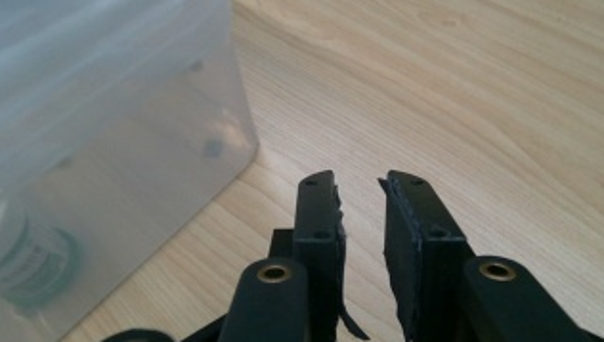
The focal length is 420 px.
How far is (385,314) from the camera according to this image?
190 millimetres

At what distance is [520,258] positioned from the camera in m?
0.20

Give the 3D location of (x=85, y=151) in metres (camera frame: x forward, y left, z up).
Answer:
(0.149, 0.075, 0.007)

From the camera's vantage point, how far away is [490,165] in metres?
0.23

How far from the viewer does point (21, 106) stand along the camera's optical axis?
0.12m

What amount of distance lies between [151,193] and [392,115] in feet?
0.47

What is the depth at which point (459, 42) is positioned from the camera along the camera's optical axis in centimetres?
28.0

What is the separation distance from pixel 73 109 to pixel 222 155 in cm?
8.6

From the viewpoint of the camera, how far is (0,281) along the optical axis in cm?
15.4

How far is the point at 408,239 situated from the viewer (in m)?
0.08

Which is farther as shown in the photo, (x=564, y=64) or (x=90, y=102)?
(x=564, y=64)

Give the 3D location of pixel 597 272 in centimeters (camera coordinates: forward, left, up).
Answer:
(18.9, -14.2, -4.9)

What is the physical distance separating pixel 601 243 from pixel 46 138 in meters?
0.24

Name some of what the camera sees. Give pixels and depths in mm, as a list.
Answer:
- box wall (85,138): 146 mm

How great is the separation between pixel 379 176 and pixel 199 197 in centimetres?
9.8

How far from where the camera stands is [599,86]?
24.9cm

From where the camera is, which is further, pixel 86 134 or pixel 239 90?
pixel 239 90

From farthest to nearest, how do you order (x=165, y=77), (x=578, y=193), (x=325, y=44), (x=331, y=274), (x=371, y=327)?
1. (x=325, y=44)
2. (x=578, y=193)
3. (x=371, y=327)
4. (x=165, y=77)
5. (x=331, y=274)
